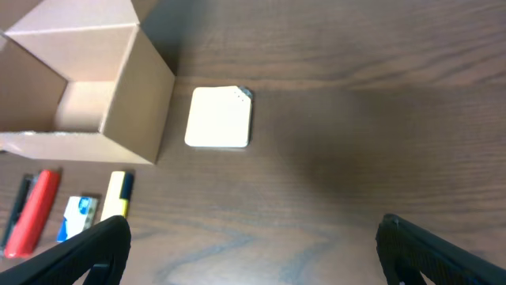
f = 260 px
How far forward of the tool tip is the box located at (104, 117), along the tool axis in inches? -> 6.1
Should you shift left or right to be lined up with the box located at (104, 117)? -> left
